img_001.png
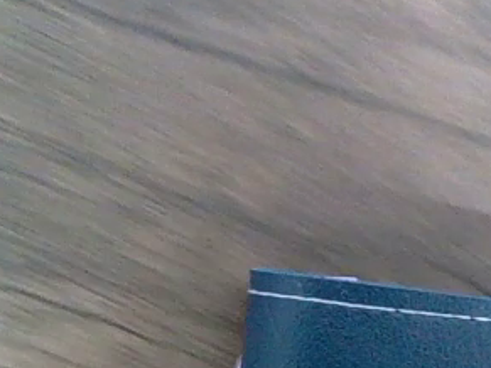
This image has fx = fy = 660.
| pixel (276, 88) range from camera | 10.4cm |
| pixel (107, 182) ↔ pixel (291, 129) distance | 2.8cm |
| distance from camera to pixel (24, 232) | 9.8cm |
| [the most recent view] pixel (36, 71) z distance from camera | 10.0cm |
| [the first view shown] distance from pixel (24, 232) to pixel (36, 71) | 2.3cm |
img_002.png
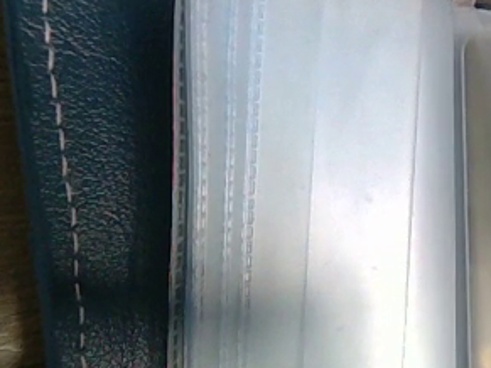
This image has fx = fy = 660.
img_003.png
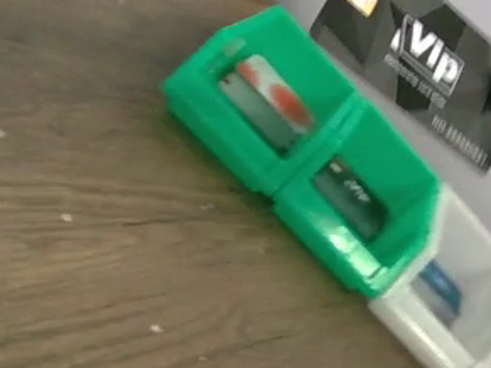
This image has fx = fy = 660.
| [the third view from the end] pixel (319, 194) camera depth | 10.3cm |
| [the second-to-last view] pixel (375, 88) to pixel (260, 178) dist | 2.5cm |
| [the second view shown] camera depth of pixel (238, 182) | 9.1cm |
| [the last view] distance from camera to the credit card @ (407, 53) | 23.1cm |
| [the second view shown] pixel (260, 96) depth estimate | 9.0cm |
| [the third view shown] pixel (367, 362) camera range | 52.5cm |
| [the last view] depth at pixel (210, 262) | 48.0cm |
